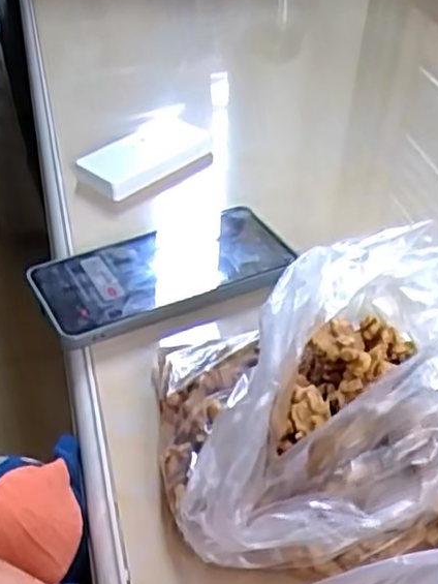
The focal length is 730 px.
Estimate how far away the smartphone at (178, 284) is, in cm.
45.6
